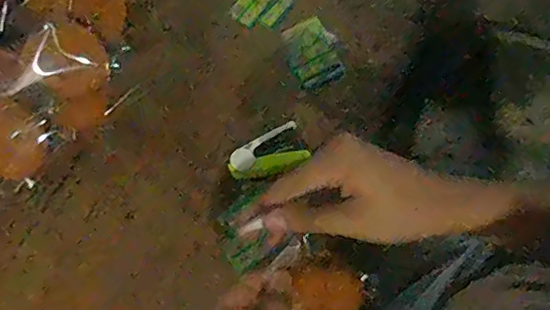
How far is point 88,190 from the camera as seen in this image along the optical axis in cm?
55.7

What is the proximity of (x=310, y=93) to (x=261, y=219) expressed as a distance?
0.853 ft

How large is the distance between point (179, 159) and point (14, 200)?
0.591ft

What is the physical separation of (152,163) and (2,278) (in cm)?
19.2

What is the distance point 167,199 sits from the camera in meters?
0.547

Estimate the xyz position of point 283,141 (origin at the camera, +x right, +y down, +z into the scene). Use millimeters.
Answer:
(9, -14, 541)

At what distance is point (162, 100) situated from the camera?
58.4cm

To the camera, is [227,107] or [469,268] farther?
[227,107]

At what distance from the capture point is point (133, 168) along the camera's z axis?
0.567m

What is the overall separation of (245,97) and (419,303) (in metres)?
0.303

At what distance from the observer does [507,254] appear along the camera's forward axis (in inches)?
14.79

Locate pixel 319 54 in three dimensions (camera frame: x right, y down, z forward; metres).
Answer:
(0.052, -0.117, 0.592)

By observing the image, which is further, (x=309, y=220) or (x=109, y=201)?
(x=109, y=201)

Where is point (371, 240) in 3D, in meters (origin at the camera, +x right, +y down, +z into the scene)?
(0.067, 0.059, 0.355)

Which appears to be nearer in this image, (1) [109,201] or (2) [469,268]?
(2) [469,268]

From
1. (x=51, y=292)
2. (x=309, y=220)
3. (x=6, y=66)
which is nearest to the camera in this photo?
(x=309, y=220)

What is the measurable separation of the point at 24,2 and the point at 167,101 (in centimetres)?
21.5

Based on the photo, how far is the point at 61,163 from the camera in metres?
0.560

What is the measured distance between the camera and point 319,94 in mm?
585

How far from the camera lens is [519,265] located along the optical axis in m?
0.375

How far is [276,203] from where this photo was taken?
1.139 ft

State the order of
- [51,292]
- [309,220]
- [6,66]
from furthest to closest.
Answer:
1. [6,66]
2. [51,292]
3. [309,220]

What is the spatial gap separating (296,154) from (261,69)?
12.1 cm
